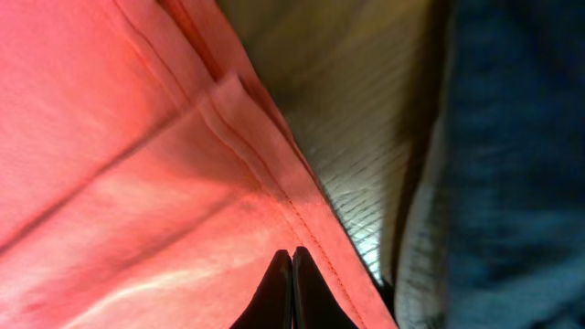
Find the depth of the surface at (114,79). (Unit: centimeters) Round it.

Around 11 centimeters.

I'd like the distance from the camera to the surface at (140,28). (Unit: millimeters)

Around 108 millimeters.

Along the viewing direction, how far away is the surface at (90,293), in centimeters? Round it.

Around 14 centimeters.

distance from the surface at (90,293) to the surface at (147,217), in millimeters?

Around 49 millimeters.

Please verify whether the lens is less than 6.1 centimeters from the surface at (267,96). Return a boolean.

False

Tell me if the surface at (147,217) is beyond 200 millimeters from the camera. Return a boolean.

False

